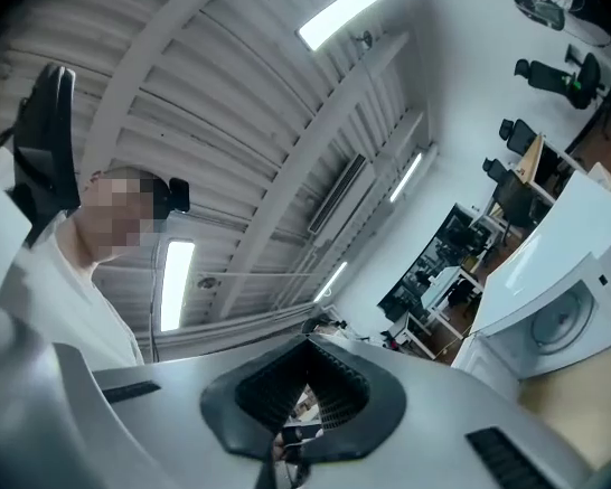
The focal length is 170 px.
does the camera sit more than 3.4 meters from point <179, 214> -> no
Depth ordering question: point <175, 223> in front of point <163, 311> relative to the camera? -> no
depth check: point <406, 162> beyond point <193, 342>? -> yes
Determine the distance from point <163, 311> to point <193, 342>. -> 1.17 meters
